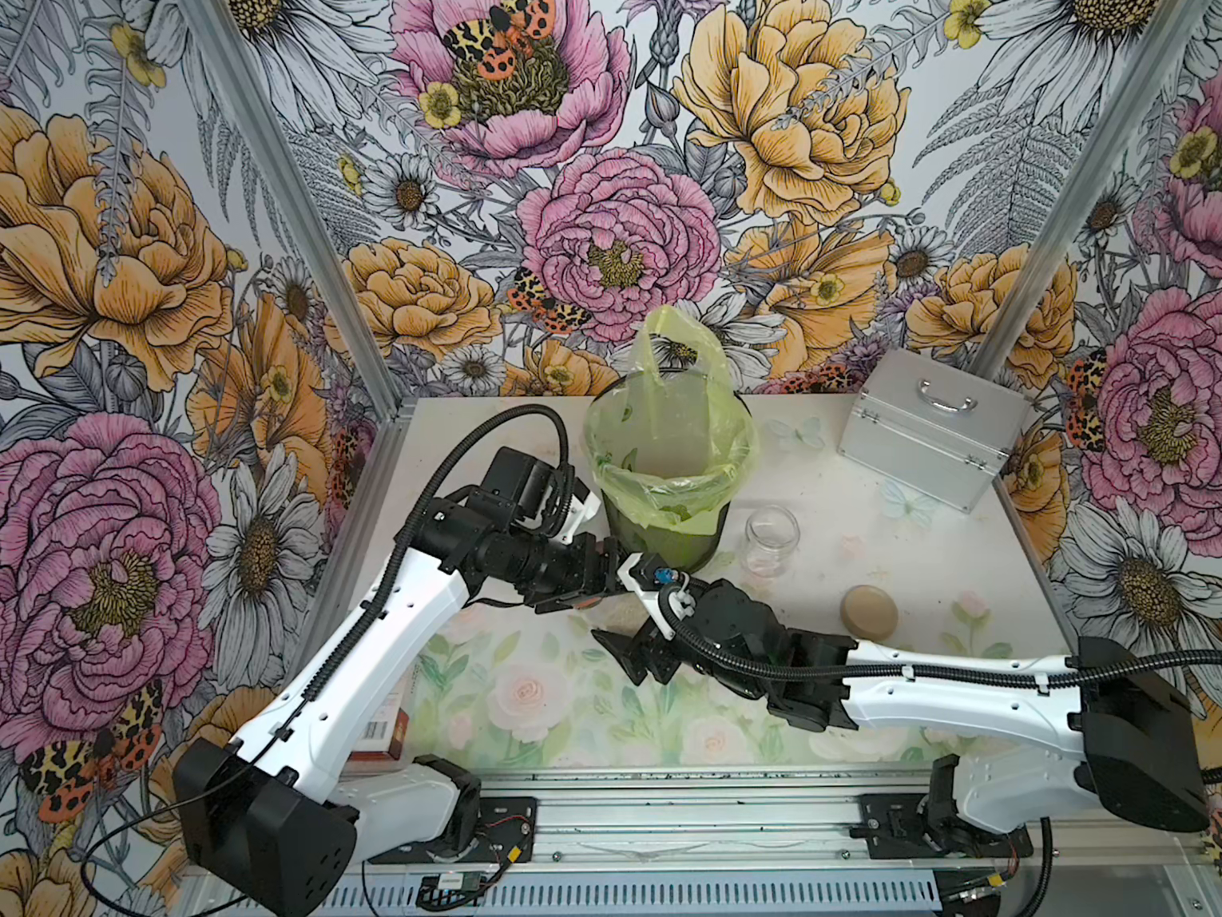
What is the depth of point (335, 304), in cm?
105.7
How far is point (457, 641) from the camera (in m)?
0.915
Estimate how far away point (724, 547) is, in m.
1.020
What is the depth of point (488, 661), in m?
0.896
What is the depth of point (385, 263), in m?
1.036
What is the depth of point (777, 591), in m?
0.972
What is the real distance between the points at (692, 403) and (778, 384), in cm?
40.9
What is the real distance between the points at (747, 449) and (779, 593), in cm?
28.9
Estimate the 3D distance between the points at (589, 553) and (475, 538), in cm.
15.5
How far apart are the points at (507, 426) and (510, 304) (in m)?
0.588
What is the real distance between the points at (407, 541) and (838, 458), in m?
0.857
